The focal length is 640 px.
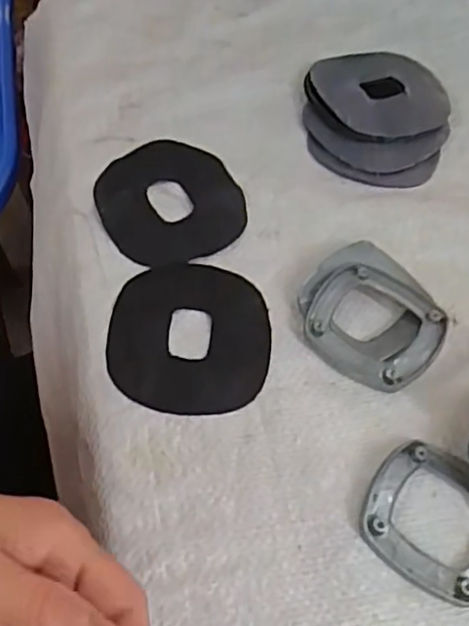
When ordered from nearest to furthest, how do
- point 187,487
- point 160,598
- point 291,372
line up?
point 160,598, point 187,487, point 291,372

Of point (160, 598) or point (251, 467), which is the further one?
point (251, 467)

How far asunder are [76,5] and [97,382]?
30.0 centimetres

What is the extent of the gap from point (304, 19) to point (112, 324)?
0.274 m

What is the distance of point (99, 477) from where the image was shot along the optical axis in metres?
0.271

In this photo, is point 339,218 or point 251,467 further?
point 339,218

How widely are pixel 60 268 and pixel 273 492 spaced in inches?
6.30

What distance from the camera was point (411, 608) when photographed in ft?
0.833

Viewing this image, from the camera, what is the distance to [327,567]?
0.259 metres

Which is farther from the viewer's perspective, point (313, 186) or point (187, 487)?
point (313, 186)

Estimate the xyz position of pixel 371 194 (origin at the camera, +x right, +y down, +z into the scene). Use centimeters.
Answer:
(7.7, -6.7, 37.0)

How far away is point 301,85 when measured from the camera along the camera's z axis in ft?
1.360

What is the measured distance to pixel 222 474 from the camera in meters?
0.275

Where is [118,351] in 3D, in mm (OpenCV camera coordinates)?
(-56, 19, 301)

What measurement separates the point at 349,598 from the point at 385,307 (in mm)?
142

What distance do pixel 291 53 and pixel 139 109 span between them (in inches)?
4.55

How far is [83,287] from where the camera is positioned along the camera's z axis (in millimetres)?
321

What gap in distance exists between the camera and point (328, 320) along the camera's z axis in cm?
31.4

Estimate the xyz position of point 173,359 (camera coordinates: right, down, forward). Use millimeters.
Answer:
(-29, 22, 300)

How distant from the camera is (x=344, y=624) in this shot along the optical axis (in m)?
0.248

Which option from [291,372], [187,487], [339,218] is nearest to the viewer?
[187,487]

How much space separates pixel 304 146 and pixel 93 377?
19.2cm

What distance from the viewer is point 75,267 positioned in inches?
12.84
